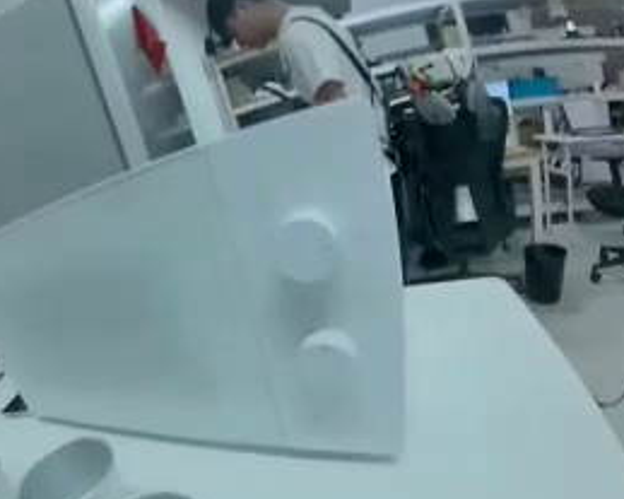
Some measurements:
What's the distance to the spot at (446, 71) from the camera position in mm? Answer in a sentence.
The camera's distance to the spot at (446, 71) comes out to 1490 mm.
Between the spot at (422, 449) and the spot at (66, 203), what's closest to the camera? Answer in a sentence.
The spot at (422, 449) and the spot at (66, 203) differ in depth, and the closer of them is the spot at (66, 203).
What is the distance between the camera and the spot at (131, 182) in mm? Answer in a sentence.
The depth of the spot at (131, 182) is 226 mm.
What is the depth value of the spot at (172, 374) in mm? Answer in a sentence.
The scene depth at the spot at (172, 374) is 275 mm.
Under 580 mm from the camera, the spot at (59, 415)? Answer yes or no.
yes
Camera-to-spot at (215, 350) range in mm? Answer in a sentence.
From the viewpoint of this photo, the spot at (215, 350) is 258 mm away.
Next, the distance between the spot at (66, 203) and the spot at (59, 415). (Unit: mm) Answer in a sentence.
The spot at (66, 203) and the spot at (59, 415) are 289 mm apart.
How far apart, point to point, are the spot at (172, 374) and the spot at (131, 182) in mm? Answer in a sentence.
The 3D distance between the spot at (172, 374) and the spot at (131, 182) comes to 162 mm.
